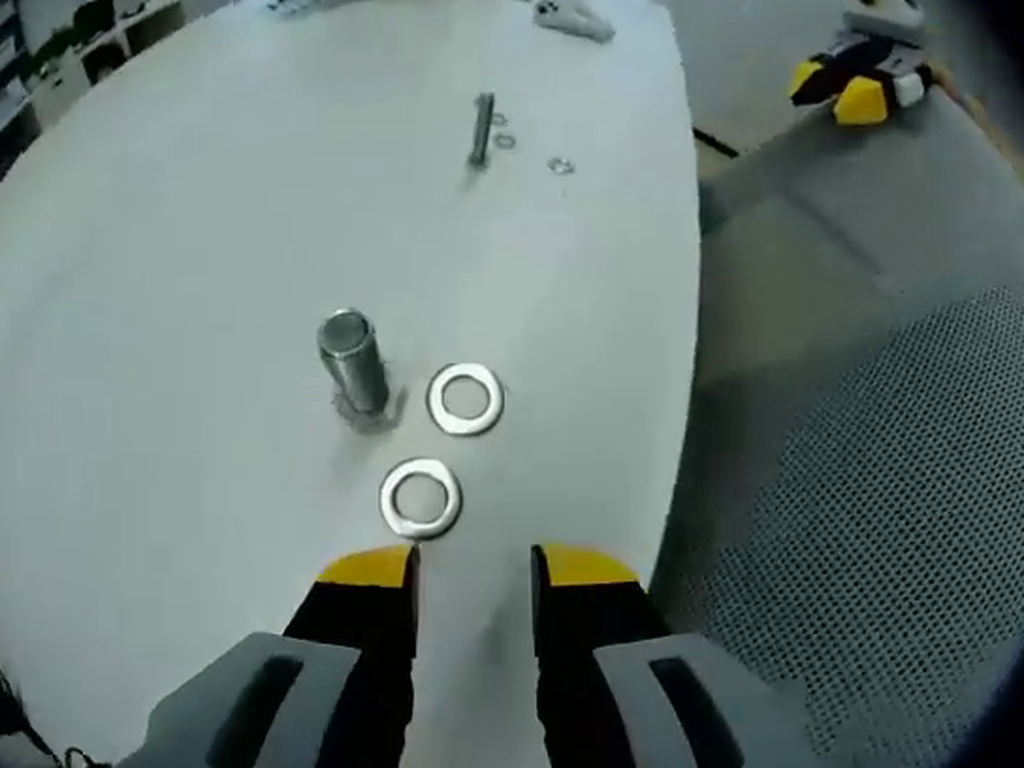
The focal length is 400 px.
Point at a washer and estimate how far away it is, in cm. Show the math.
Pixel: (430, 467)
Endpoints: (381, 498), (460, 498)
Size in the image = 460 − 381 = 79 px
Physical size ≈ 3.5 cm
Distance from the camera = focal length × physical size / size in the image = 400 × 3.5 / 79 = 17.7 cm
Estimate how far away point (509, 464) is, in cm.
18.1
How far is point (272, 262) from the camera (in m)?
0.22
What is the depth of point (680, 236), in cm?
26.1
